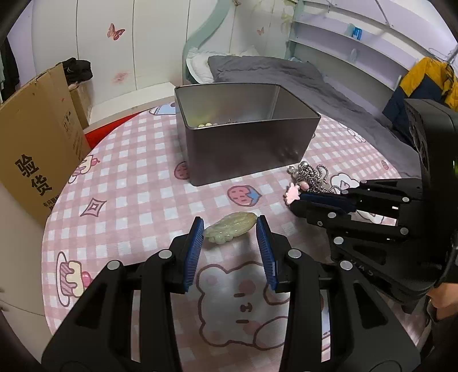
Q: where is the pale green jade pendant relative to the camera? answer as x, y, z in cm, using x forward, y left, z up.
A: 11.4, 0.0, -3.6
